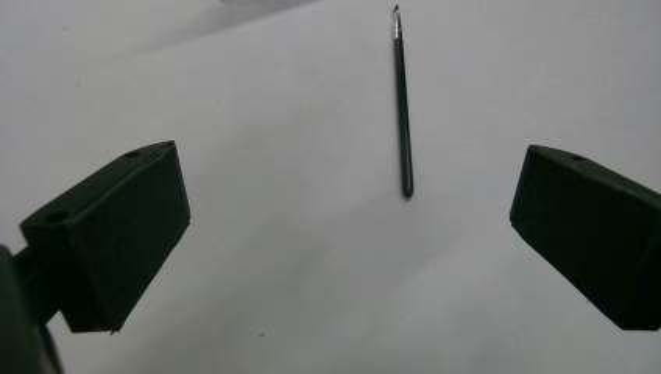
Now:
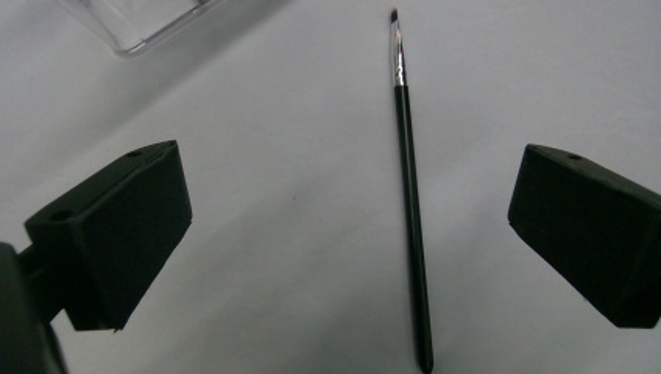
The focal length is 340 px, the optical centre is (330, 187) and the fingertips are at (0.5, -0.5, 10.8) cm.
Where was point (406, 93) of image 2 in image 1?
[401, 44]
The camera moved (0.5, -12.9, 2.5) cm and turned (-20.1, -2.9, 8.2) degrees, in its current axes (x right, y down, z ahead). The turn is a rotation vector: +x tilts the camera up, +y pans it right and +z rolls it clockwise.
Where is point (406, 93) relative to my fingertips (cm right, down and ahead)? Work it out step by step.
Match in image 1: (401, 44)
Lens distortion: small
Without the rotation = (401, 44) rotated by (20.1, 2.9, -8.2) degrees = (403, -146)
Disparity in y = -146 − 93 = -239 px
Pixels from centre = -146 − 187 = -333 px
Depth = (focal length × move down − pixels from centre × move ahead) / disparity = (340 × (-12.9) − (-333) × 2.5) / (-239) = (-4386 − (-832.5)) / (-239) = -3553.5 / (-239) = 14.9 cm
Right of the camera = (x − centre x) × depth / focal length = (406 − 330) × 14.9 / 340 = 3.3 cm
Down from the camera = (y − centre y) × depth / focal length = (93 − 187) × 14.9 / 340 = -4.1 cm
From the fingertips = (right, down, depth) − fingertips = (3.3, -4.1, 14.9) − (0.5, -0.5, 10.8) = (2.8, -3.6, 4.1) cm
Is that point where the fingertips would close? no
